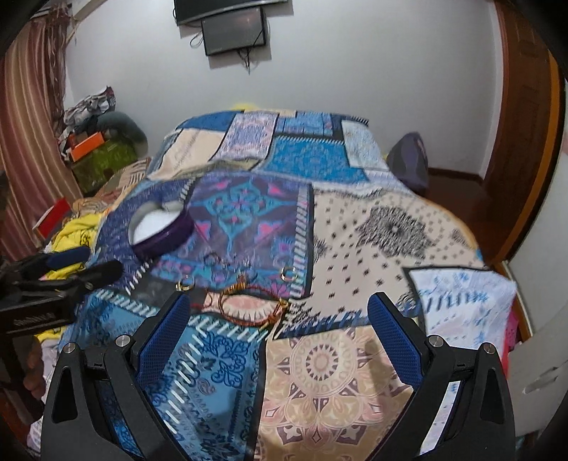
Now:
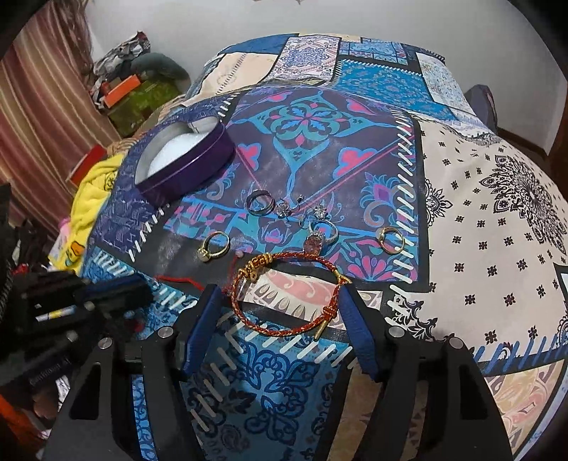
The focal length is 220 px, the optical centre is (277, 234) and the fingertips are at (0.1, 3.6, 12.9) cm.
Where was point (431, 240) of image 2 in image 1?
[314, 271]
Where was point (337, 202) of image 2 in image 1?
[257, 256]
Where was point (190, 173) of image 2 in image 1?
[167, 241]
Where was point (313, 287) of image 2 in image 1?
[243, 300]
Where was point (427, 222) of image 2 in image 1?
[313, 261]
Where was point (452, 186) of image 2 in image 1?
[332, 236]
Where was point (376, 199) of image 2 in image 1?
[281, 252]
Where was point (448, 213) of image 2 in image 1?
[328, 253]
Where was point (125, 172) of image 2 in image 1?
[111, 234]
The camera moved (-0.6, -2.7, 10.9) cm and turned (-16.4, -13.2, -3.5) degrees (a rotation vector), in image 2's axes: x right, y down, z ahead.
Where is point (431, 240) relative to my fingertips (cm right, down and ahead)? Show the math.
In image 1: (314, 271)
Lens distortion: too large to triangulate
Depth by eye ≈ 11.8 cm
Right of the camera ≈ 10.2 cm
Down from the camera ≈ 0.4 cm
From the fingertips = (right, down, depth) - fingertips = (10.2, 0.4, 11.8) - (0.1, 3.6, 12.9) = (10.1, -3.2, -1.1) cm
Is that point where the fingertips would close? no
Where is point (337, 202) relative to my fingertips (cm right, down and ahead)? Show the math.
In image 1: (257, 256)
Lens distortion: too large to triangulate
Depth by eye ≈ 15.4 cm
Right of the camera ≈ 4.4 cm
Down from the camera ≈ -2.3 cm
From the fingertips = (right, down, depth) - fingertips = (4.4, -2.3, 15.4) - (0.1, 3.6, 12.9) = (4.3, -5.9, 2.5) cm
Is that point where the fingertips would close? no
